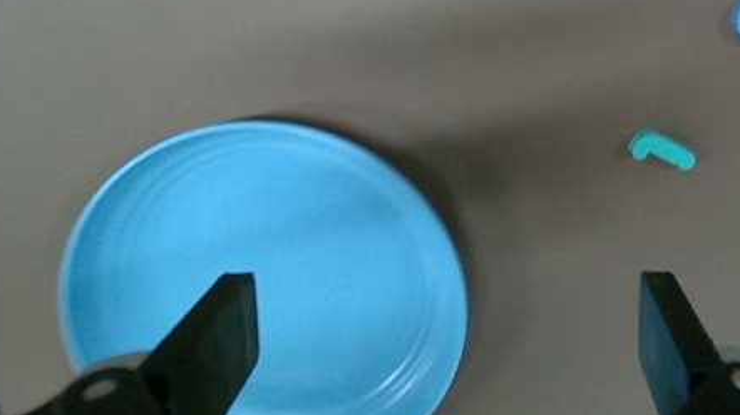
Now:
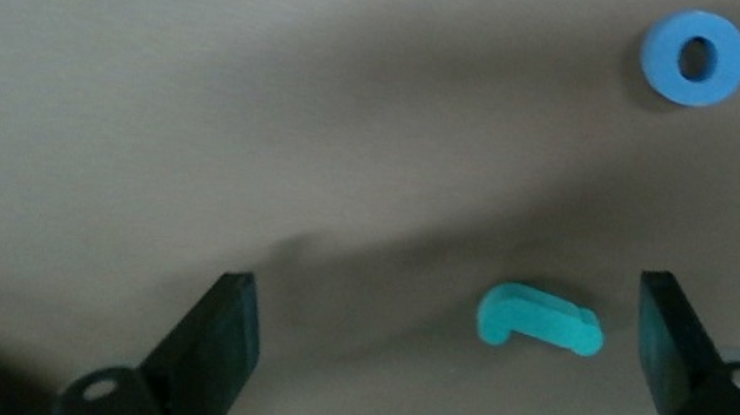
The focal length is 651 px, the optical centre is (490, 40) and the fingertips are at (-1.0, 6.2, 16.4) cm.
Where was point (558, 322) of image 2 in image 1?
[672, 150]
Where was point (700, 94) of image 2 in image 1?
out of view
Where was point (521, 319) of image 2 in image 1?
[654, 146]
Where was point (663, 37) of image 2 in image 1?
out of view
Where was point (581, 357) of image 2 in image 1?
[684, 170]
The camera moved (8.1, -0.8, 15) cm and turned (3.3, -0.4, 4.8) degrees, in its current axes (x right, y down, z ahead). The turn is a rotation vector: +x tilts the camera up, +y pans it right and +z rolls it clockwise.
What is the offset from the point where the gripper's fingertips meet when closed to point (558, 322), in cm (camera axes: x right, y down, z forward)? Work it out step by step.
Match in image 1: (672, 150)
Lens distortion: small
Without the rotation = (672, 150) rotated by (-3.3, 0.4, -4.8) degrees = (689, 173)
Parallax in y = 173 - 322 = -149 px
Pixels from centre = 173 - 40 = 133 px
Depth = (focal length · move down - pixels from centre · move ahead) / parallax = (651 · (-0.8) - 133 · 15) / (-149) = (-520.8 - 1995) / (-149) = -2515.8 / (-149) = 16.9 cm
Right of the camera = (x - centre x) · depth / focal length = (558 - 490) · 16.9 / 651 = 1.8 cm
Down from the camera = (y - centre y) · depth / focal length = (322 - 40) · 16.9 / 651 = 7.3 cm
Offset = (right, down, depth) - fingertips = (1.8, 7.3, 16.9) - (-1.0, 6.2, 16.4) = (2.8, 1.1, 0.5) cm
Between the fingers? maybe
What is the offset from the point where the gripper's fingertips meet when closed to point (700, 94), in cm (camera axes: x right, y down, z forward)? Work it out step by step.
Match in image 1: out of view, so can't triangulate
Estimated depth ≈ 16.6 cm
Right of the camera = (x - centre x) · depth / focal length = (700 - 490) · 16.6 / 651 = 5.4 cm
Down from the camera = (y - centre y) · depth / focal length = (94 - 40) · 16.6 / 651 = 1.4 cm
Offset = (right, down, depth) - fingertips = (5.4, 1.4, 16.6) - (-1.0, 6.2, 16.4) = (6.4, -4.8, 0.2) cm
Between the fingers? no
